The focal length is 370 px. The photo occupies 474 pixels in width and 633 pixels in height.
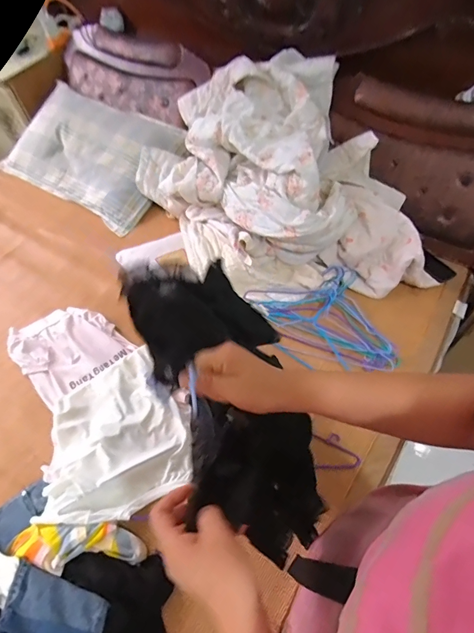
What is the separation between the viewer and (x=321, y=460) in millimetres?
841

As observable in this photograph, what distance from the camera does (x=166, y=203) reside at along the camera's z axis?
125.7cm

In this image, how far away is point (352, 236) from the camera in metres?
1.03

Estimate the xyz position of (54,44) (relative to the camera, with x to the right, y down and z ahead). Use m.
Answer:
(-0.708, -1.053, 1.482)

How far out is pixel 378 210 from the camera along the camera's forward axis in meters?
1.03

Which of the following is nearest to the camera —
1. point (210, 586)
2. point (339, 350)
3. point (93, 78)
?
point (210, 586)

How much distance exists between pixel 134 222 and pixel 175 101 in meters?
0.48

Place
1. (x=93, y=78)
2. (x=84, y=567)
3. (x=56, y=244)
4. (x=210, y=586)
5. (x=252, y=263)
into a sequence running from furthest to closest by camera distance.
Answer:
1. (x=93, y=78)
2. (x=56, y=244)
3. (x=252, y=263)
4. (x=84, y=567)
5. (x=210, y=586)

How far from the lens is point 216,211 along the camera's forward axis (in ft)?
3.81

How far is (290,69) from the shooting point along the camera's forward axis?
1.16 meters

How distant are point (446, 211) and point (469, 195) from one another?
0.07 metres

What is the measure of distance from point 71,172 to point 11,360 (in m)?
0.76

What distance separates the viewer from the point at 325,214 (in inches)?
40.41

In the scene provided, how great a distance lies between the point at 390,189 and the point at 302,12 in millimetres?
635

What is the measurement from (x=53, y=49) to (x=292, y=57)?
0.96 meters

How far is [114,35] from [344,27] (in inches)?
33.47

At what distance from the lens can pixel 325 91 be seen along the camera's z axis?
46.23 inches

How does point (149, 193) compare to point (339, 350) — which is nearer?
point (339, 350)

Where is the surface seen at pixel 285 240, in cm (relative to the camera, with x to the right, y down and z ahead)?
(13.3, -20.7, 103.4)

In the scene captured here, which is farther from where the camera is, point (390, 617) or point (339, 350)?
point (339, 350)

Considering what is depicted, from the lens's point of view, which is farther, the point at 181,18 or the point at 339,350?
the point at 181,18

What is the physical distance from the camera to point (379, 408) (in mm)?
364

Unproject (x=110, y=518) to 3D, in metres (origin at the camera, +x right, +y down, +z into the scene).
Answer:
(-0.269, 0.431, 0.769)
